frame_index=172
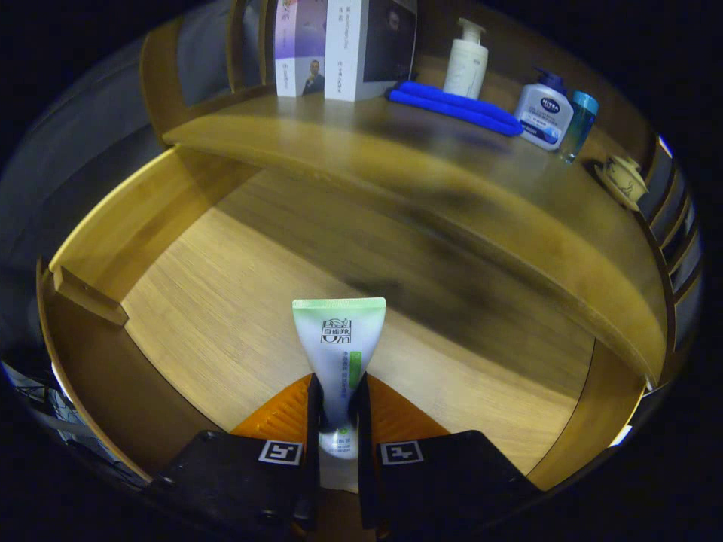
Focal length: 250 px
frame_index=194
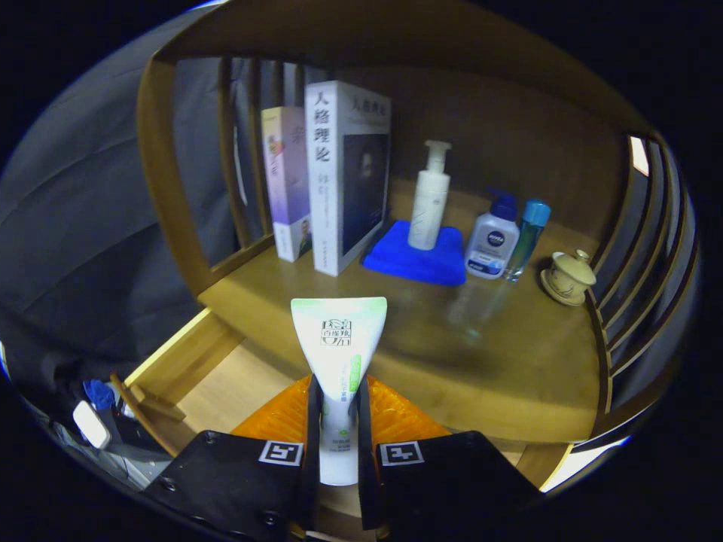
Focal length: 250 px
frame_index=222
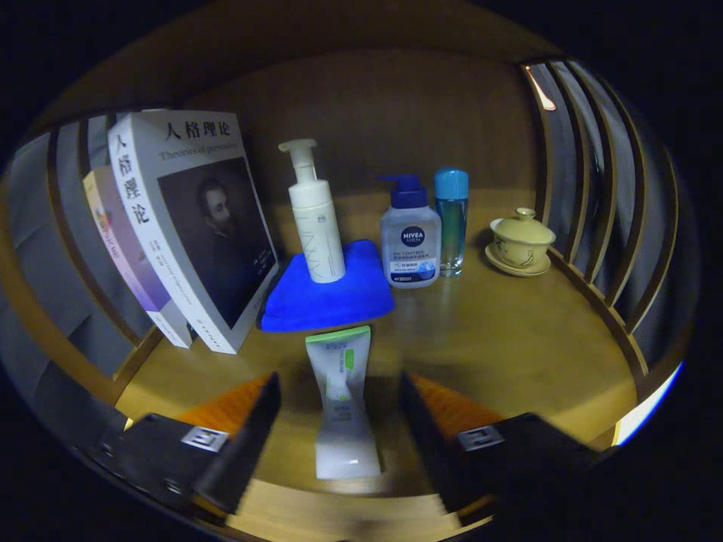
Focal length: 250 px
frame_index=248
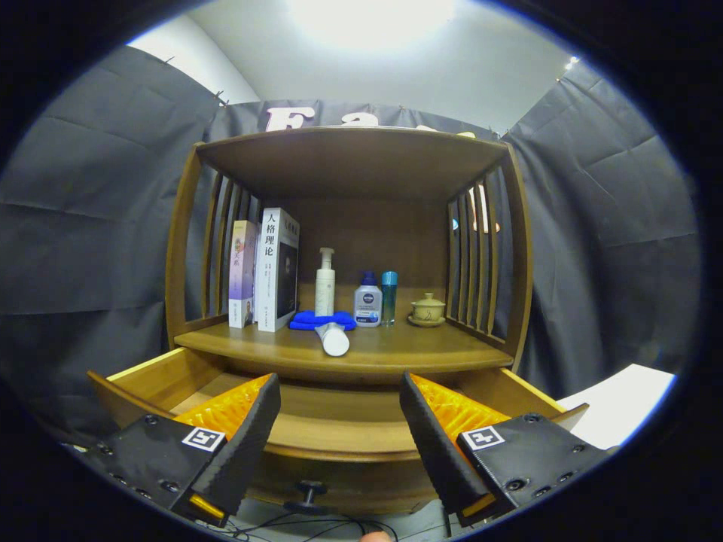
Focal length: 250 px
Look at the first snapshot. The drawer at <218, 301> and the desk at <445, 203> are 18.2 cm apart.
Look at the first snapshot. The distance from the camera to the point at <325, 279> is 19.5 cm.
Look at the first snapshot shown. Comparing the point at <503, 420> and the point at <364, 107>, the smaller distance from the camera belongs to the point at <503, 420>.
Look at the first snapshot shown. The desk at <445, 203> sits 9.7 cm from the camera.
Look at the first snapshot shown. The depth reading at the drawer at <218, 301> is 17.6 cm.
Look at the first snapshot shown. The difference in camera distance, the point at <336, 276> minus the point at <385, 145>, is 7.4 cm.
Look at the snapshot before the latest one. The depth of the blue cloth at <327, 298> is 23.6 cm.
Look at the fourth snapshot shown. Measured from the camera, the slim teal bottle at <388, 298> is 54.6 cm away.
